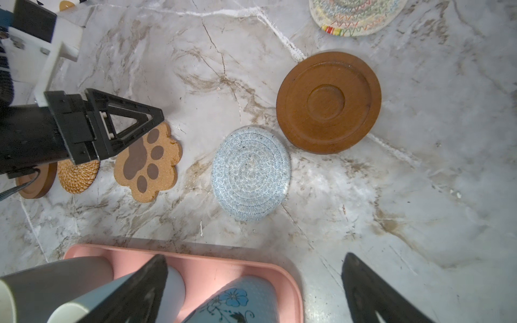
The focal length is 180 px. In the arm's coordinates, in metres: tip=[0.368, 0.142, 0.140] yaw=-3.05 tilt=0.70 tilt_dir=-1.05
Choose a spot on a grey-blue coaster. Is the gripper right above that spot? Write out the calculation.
Grey-blue coaster: at (250, 173)
Spot straight below the gripper: (287, 224)
Offset right in the picture ≈ -0.042 m
Offset up in the picture ≈ 0.055 m
Picture right, in the arm's axes = (cos(yaw), sin(yaw)) = (cos(-3.05), sin(-3.05)) = (-0.996, -0.091)
Picture up, in the arm's axes = (-sin(yaw), cos(yaw)) = (0.091, -0.996)
Move = offset right × picture right + offset up × picture up = -0.042 × (-0.996, -0.091) + 0.055 × (0.091, -0.996) = (0.047, -0.051) m
Goal = tip + move = (0.368, 0.142) + (0.047, -0.051) = (0.415, 0.091) m
Distance to move = √(0.047² + (-0.051)²) = 0.069 m
Lined up (within 0.02 m)? 0.069 ≥ 0.02, so no
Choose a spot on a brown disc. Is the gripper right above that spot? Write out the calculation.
Brown disc: at (328, 101)
Spot straight below the gripper: (287, 224)
Offset right in the picture ≈ 0.051 m
Offset up in the picture ≈ 0.127 m
Picture right, in the arm's axes = (cos(yaw), sin(yaw)) = (cos(-3.05), sin(-3.05)) = (-0.996, -0.091)
Picture up, in the arm's axes = (-sin(yaw), cos(yaw)) = (0.091, -0.996)
Move = offset right × picture right + offset up × picture up = 0.051 × (-0.996, -0.091) + 0.127 × (0.091, -0.996) = (-0.039, -0.131) m
Goal = tip + move = (0.368, 0.142) + (-0.039, -0.131) = (0.329, 0.011) m
Distance to move = √((-0.039)² + (-0.131)²) = 0.137 m
Lined up (within 0.02 m)? 0.137 ≥ 0.02, so no
